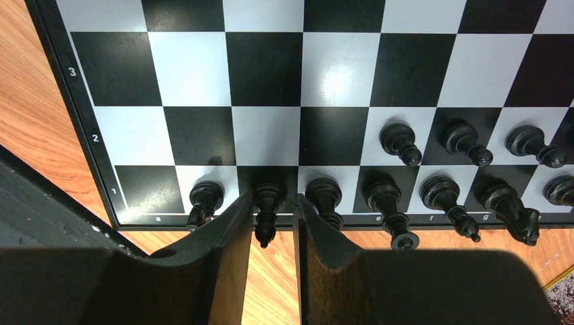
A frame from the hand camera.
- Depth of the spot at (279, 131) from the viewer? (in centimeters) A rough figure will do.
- Roughly 14 cm from the viewpoint.
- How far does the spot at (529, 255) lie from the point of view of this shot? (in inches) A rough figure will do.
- Somewhere near 8 in.
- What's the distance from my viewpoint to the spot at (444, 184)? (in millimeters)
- Depth: 148 mm.
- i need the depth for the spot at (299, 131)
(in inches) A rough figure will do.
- Maybe 5 in.
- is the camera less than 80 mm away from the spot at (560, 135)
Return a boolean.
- False
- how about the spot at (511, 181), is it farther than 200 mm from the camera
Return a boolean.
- False
